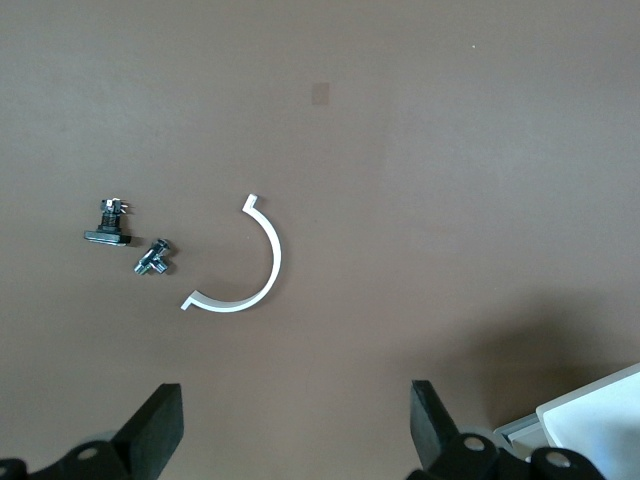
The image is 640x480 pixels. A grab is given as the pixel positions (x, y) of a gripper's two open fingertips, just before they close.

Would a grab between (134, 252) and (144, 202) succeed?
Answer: No

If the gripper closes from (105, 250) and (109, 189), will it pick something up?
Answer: Yes

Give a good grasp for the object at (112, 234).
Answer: [[97, 219], [132, 248]]

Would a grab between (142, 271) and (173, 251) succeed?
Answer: No

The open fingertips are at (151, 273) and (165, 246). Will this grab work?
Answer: No

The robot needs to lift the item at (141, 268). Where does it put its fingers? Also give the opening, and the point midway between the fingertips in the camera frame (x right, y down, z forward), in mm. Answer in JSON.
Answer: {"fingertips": [[142, 249], [173, 273]], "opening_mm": 57, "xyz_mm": [-241, 25, 564]}

